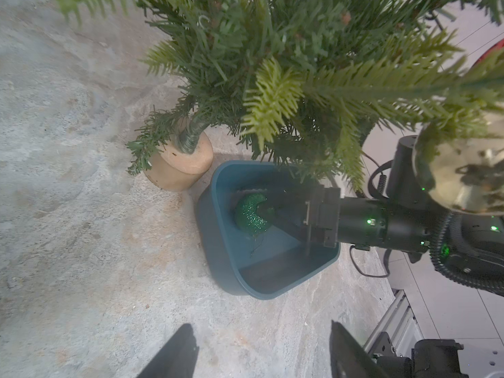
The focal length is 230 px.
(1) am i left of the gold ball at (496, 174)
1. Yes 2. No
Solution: 1. Yes
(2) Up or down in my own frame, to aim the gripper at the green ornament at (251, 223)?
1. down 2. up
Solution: 1. down
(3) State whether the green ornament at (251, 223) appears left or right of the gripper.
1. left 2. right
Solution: 1. left
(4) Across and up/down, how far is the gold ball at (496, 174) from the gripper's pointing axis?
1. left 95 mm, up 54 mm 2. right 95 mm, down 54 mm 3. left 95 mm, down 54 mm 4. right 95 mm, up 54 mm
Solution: 4. right 95 mm, up 54 mm
